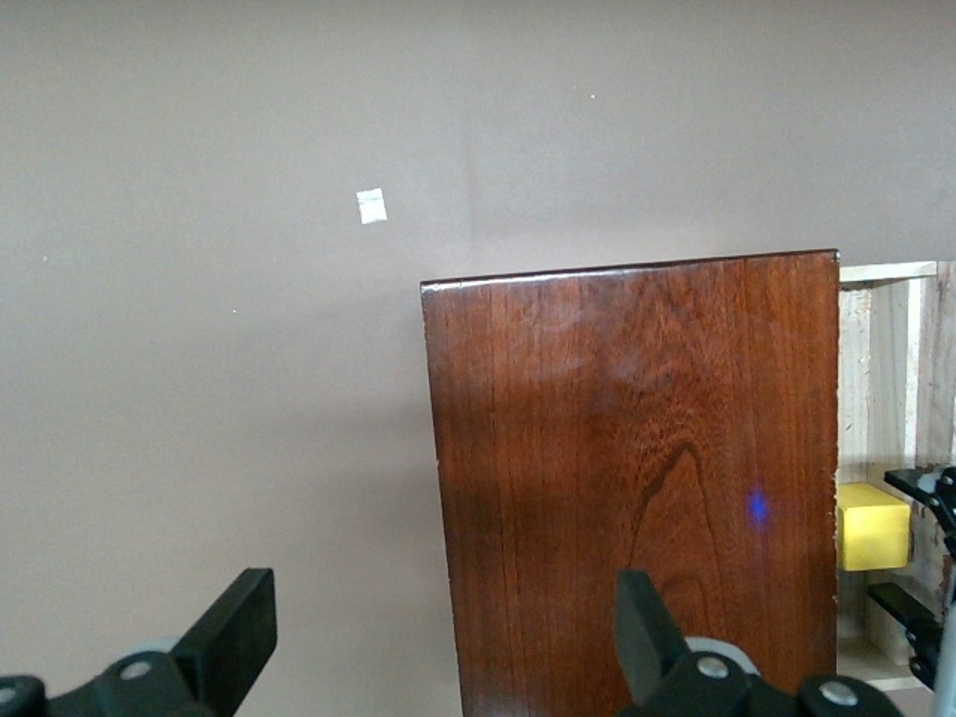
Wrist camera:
Prompt: What's the left-right separation from the fingertips to the drawer at column 892, row 375?
A) left 0.316 meters
B) right 0.316 meters
Response: B

Prompt: would 0.12 meters of forward travel leave the gripper short of the drawer at column 892, row 375
A) Yes
B) No
Response: A

Prompt: Is the drawer at column 892, row 375 higher or lower than the gripper's aim point in the wrist camera, and by what distance?
A) up 0.031 meters
B) down 0.031 meters
Response: A

